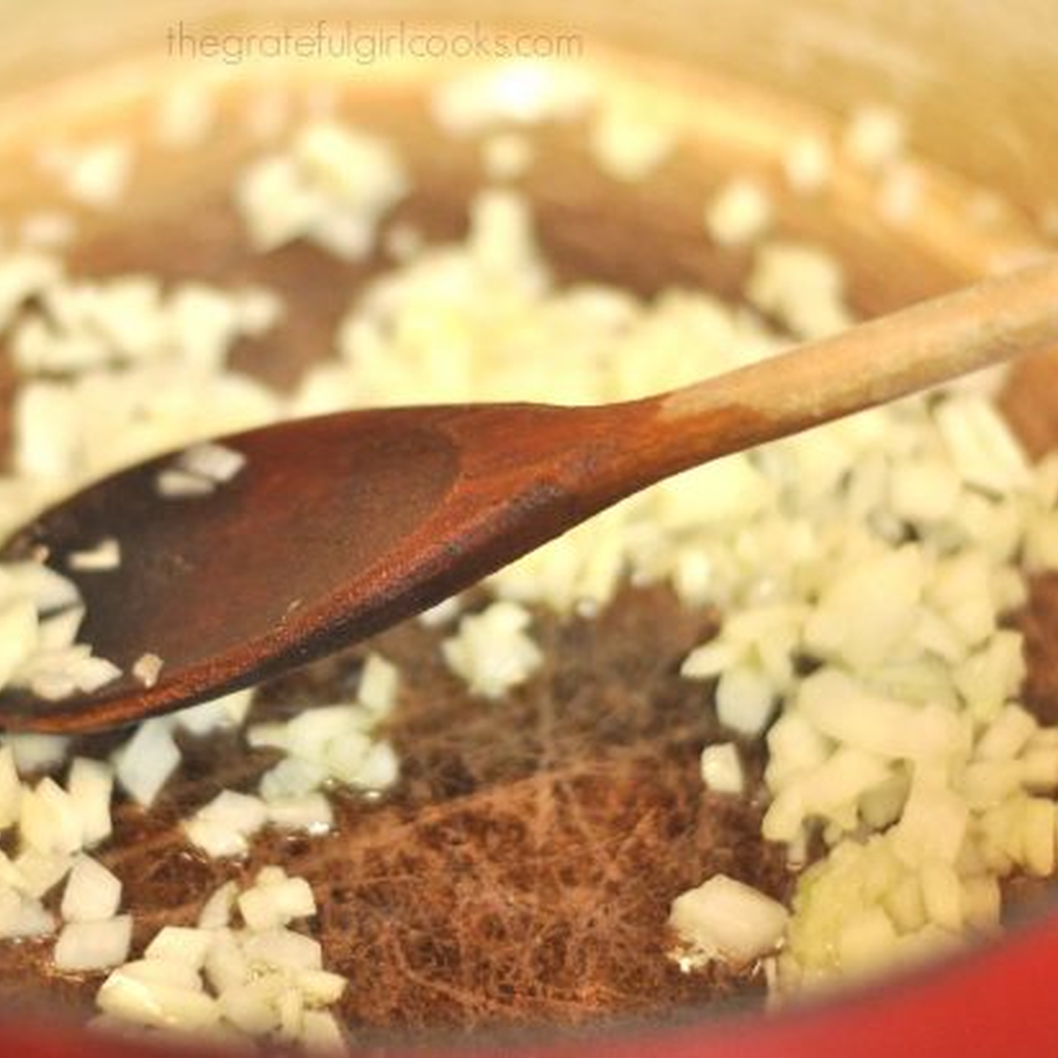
Operator: Please tell me how long the diced onion piece at 157,1000 is. Report lengths in m.
Robot: 0.012 m.
